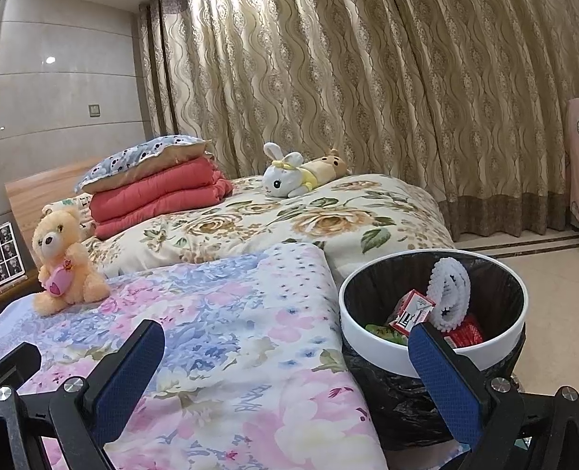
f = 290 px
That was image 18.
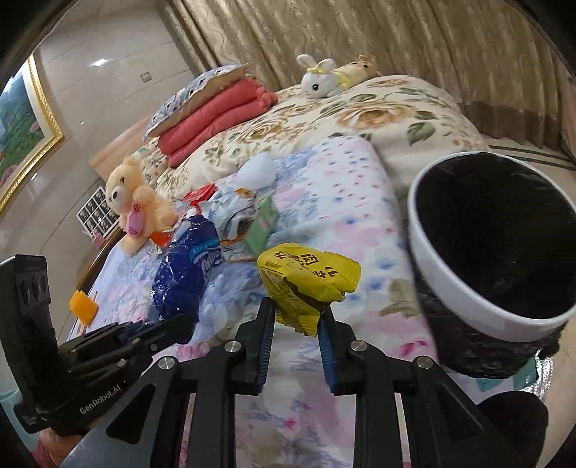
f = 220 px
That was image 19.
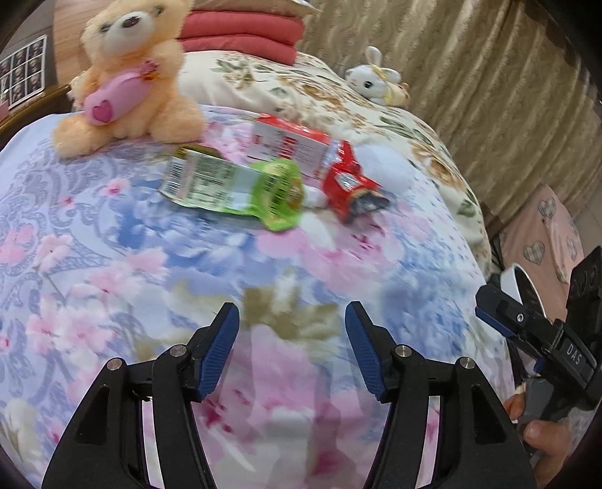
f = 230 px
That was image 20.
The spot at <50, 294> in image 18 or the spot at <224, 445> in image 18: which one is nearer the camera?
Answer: the spot at <224, 445> in image 18
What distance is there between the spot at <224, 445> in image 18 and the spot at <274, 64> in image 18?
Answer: 1841 millimeters
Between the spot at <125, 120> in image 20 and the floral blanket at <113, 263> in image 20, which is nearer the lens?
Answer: the floral blanket at <113, 263> in image 20
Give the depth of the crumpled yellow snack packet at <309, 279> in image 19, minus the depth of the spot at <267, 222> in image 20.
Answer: -94 millimeters
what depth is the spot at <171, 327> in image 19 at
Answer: 135 millimeters
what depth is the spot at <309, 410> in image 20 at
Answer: 109 millimeters
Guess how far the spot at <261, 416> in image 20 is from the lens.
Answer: 100 millimeters
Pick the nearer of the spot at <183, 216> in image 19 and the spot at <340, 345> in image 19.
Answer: the spot at <340, 345> in image 19
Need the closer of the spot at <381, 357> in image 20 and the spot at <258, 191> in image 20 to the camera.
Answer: the spot at <381, 357> in image 20
